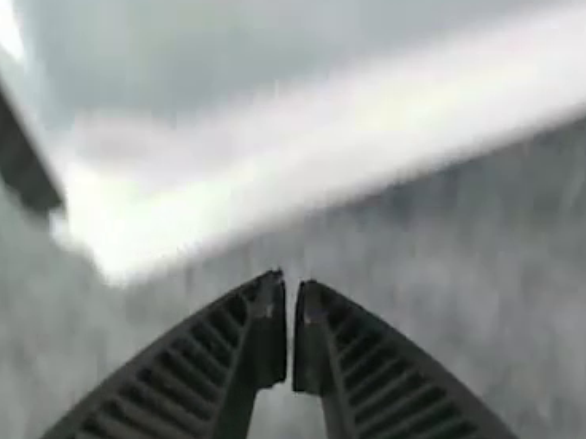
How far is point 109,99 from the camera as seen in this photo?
133 millimetres

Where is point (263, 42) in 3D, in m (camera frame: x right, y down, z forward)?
(-0.005, -0.032, 0.127)

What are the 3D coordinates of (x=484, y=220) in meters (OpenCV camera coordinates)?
(0.037, 0.000, 0.137)

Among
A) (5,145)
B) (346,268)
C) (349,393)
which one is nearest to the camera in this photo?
(349,393)

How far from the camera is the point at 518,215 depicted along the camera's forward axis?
0.449 feet

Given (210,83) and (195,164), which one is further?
(210,83)

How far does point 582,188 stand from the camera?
0.134 m

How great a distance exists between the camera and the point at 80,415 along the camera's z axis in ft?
0.311

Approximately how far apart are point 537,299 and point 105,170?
9.0 cm

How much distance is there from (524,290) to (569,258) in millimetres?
11

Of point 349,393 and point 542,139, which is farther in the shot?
point 542,139

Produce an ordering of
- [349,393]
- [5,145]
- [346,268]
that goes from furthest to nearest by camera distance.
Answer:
1. [346,268]
2. [5,145]
3. [349,393]

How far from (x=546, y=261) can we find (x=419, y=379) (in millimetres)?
52

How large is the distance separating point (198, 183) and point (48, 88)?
0.044 meters

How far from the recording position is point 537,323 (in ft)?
0.482

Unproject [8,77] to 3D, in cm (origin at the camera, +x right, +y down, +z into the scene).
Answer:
(-4.5, -2.3, 11.7)

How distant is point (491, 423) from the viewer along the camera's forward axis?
0.304 feet

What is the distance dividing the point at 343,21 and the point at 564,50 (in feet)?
0.128

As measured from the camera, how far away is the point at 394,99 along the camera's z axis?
0.346ft

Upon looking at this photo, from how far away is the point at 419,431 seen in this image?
0.305 ft

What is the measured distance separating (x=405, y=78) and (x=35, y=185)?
6.3 centimetres

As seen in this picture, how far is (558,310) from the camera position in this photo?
145 mm

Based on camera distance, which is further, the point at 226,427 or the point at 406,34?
the point at 406,34
